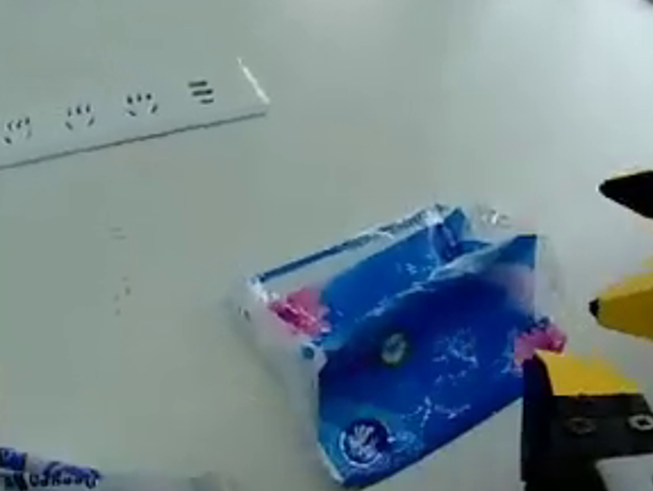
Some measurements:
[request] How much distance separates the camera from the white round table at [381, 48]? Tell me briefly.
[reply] Around 37.8 cm.
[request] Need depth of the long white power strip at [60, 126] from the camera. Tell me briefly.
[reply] 26.2 cm or so.
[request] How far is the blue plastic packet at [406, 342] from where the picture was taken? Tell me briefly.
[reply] Maybe 20.4 cm.
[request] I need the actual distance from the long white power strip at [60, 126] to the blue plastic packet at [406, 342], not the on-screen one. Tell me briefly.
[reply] Straight line: 23.9 cm.
